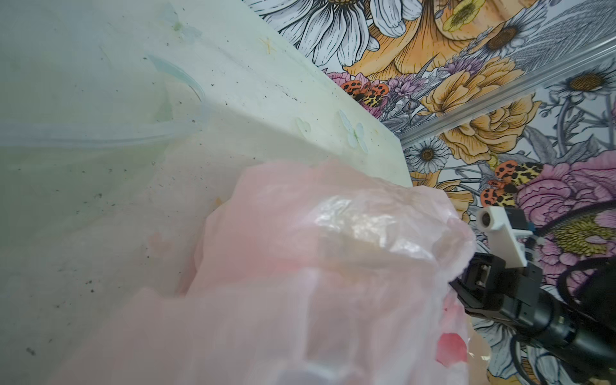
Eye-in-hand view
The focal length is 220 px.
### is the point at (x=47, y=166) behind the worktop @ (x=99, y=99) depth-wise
nope

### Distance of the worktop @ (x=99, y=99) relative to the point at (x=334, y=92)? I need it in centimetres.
~41.6 centimeters

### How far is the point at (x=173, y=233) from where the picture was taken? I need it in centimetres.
~17.3 centimeters

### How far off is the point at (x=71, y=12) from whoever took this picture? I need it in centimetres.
~16.9 centimeters

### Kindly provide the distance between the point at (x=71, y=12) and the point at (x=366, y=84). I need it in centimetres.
~52.1 centimeters

